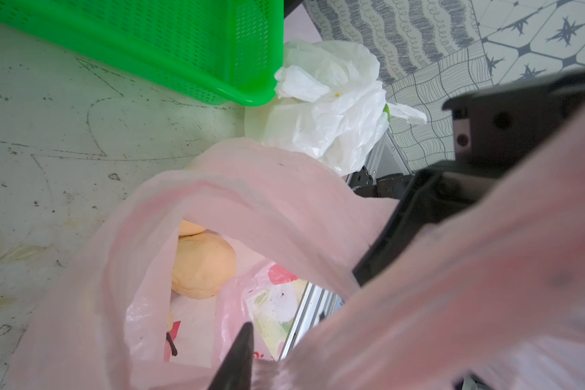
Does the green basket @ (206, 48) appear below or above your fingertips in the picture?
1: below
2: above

2

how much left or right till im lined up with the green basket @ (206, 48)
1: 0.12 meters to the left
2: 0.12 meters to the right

1

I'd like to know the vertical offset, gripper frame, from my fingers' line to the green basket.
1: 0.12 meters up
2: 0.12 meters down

1

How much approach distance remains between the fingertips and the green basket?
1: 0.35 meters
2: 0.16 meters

1

